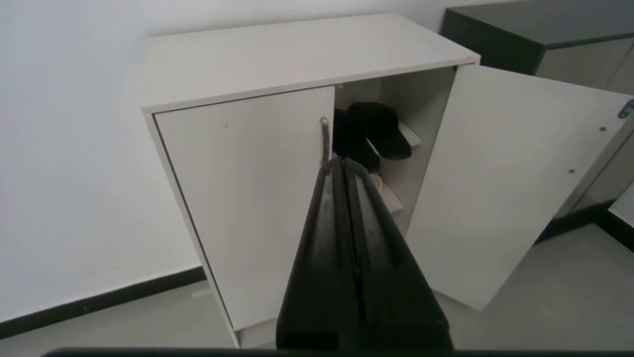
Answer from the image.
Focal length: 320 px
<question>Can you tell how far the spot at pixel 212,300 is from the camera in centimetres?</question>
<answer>102.4</answer>
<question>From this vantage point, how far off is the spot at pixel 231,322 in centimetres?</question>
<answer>77.4</answer>
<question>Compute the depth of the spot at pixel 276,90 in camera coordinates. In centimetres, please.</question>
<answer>43.4</answer>
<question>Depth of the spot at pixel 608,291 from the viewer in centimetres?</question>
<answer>108.7</answer>
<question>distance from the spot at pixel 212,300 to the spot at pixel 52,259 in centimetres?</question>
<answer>43.6</answer>
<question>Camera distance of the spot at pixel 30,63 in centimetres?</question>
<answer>56.4</answer>
